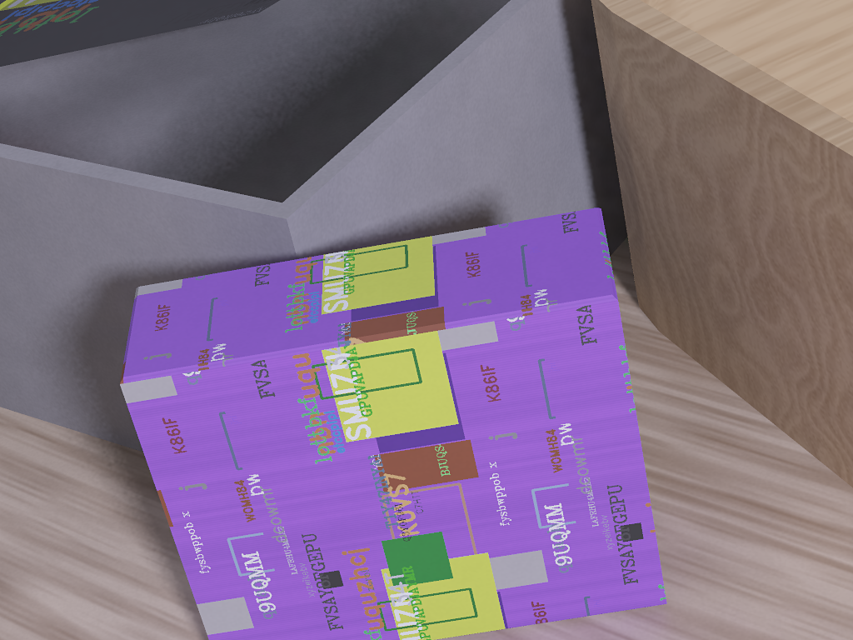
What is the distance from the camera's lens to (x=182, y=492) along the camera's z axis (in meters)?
0.350

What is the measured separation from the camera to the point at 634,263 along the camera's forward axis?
43.9cm

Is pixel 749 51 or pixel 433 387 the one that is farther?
pixel 749 51

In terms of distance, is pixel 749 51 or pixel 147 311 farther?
pixel 749 51

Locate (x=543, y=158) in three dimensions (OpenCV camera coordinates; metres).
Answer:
(0.026, -0.035, 0.432)

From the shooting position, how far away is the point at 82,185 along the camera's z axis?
392mm

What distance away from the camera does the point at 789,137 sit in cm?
35.0

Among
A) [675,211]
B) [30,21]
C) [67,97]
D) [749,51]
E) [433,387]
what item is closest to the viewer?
[433,387]

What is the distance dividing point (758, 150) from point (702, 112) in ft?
0.059

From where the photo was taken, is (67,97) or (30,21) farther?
(67,97)

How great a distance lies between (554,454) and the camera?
1.137 feet

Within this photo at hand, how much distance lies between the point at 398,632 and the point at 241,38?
26.8cm

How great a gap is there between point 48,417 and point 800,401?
173 mm

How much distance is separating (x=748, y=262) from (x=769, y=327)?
1.4cm

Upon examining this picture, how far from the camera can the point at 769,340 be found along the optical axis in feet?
1.283

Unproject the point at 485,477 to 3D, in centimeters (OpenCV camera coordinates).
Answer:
(1.0, 2.8, 34.9)

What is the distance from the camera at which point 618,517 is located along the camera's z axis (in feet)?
1.166

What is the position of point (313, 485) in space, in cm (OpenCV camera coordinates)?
(-2.0, 2.9, 34.9)

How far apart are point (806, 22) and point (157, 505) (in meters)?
0.185

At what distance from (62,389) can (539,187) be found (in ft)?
0.380

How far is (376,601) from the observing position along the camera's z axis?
0.366m

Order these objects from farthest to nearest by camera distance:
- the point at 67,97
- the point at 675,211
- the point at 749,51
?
the point at 67,97 > the point at 749,51 > the point at 675,211

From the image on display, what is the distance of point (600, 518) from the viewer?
355 millimetres
